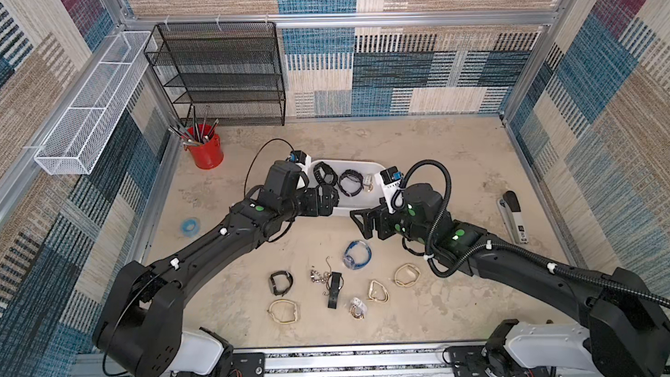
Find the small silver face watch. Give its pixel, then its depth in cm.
(358, 310), 79.2 cm
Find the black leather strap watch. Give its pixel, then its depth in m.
(335, 283), 0.869 m
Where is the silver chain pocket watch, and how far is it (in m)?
(315, 277), 0.877 m
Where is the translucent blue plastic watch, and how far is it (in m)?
(357, 255), 0.920 m
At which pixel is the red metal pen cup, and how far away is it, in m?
(208, 154), 1.102 m
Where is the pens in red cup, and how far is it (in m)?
(197, 137), 1.070 m
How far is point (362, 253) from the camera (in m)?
0.92
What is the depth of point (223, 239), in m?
0.55
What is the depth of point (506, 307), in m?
0.83
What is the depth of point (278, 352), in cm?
78.5
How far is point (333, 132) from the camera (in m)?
1.20
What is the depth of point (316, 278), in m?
0.87
